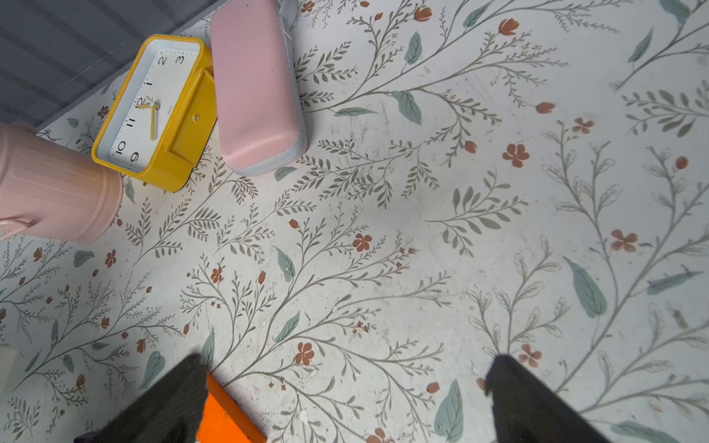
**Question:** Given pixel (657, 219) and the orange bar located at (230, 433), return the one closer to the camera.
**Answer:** Between pixel (657, 219) and the orange bar located at (230, 433), the one more in the foreground is pixel (657, 219).

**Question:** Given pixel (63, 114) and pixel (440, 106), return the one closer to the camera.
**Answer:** Between pixel (63, 114) and pixel (440, 106), the one more in the foreground is pixel (440, 106).

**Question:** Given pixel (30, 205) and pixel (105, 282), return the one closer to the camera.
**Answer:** Between pixel (30, 205) and pixel (105, 282), the one more in the foreground is pixel (30, 205).

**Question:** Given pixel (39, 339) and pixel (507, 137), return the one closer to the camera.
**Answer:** Between pixel (39, 339) and pixel (507, 137), the one more in the foreground is pixel (507, 137).

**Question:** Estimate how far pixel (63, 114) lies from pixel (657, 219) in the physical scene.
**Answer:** The distance from pixel (657, 219) to pixel (63, 114) is 65.9 cm.

